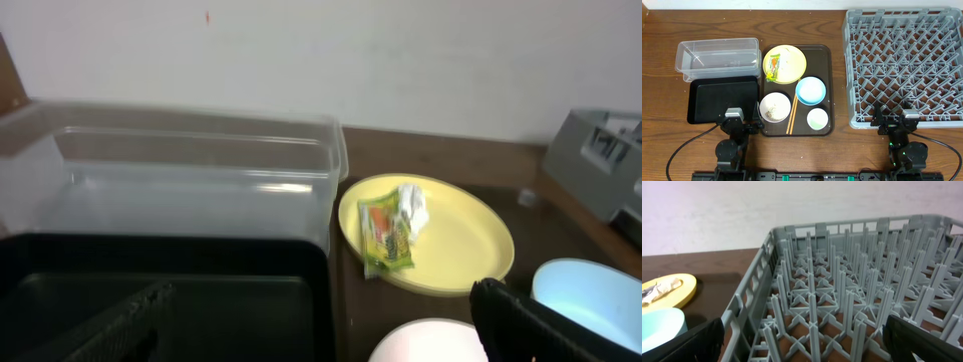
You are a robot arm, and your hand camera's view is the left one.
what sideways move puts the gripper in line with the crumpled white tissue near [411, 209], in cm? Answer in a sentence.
The side offset from the fingertips to the crumpled white tissue near [411, 209] works out to 9.8 cm to the right.
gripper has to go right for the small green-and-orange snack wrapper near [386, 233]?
Yep.
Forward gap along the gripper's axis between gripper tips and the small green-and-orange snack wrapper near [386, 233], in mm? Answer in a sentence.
The along-axis distance from the fingertips to the small green-and-orange snack wrapper near [386, 233] works out to 202 mm.
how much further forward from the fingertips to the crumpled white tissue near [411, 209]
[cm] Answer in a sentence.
Counting only the direction the gripper points, the crumpled white tissue near [411, 209] is ahead of the jaw tips by 24.1 cm.
